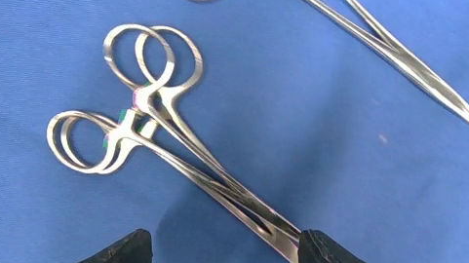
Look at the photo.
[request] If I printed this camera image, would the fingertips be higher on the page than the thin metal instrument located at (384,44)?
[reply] No.
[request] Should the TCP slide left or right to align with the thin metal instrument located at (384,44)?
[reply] right
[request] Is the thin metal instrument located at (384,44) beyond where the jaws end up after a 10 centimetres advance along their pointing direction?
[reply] No.
